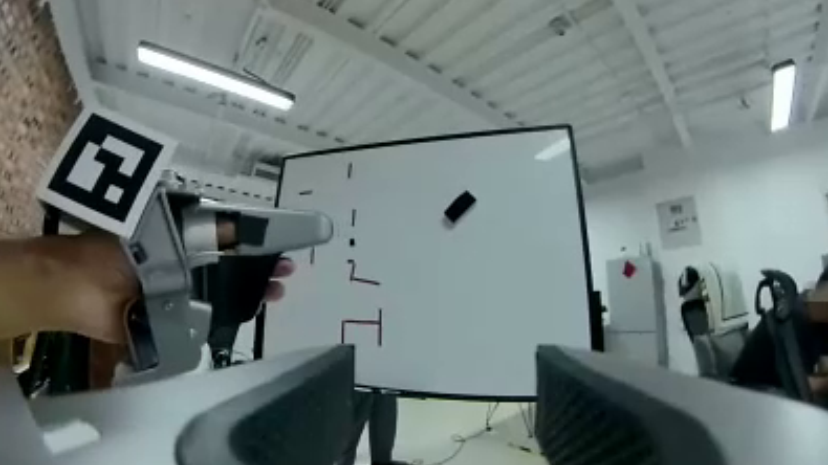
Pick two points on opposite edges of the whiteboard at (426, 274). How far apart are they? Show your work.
Real span ≈ 88.3 cm
Opposite edges: (426, 139), (426, 394)
Span in the image = 394 − 139 = 255 px
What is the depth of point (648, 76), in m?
2.461
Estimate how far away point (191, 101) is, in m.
2.673
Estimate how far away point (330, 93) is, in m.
2.825
